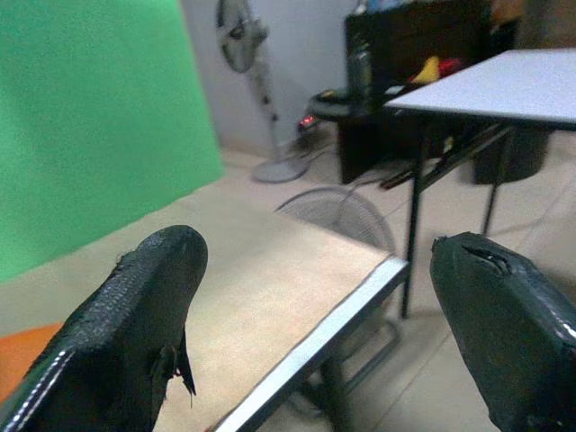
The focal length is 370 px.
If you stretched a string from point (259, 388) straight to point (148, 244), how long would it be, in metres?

Just about 0.252 metres.

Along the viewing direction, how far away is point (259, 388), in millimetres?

Looks like 295 millimetres.

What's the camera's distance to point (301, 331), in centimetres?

32.9 centimetres.

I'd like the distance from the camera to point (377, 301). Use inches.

Close to 14.2 inches.

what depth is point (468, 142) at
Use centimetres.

I'd estimate 107.9 centimetres.

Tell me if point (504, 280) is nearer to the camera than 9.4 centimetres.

Yes

